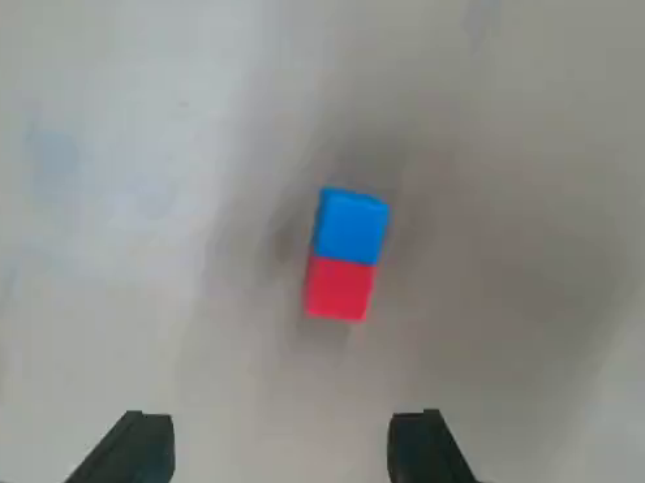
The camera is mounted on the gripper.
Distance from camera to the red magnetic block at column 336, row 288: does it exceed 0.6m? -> no
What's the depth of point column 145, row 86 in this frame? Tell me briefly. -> Looks like 0.283m.
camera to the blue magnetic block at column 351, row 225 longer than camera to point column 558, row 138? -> no
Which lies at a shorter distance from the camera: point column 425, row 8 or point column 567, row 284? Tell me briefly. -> Point column 425, row 8 is the nearer one.
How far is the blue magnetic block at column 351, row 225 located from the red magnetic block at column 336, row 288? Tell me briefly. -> approx 0.035m
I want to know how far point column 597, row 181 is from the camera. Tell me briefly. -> It's about 0.324m away.
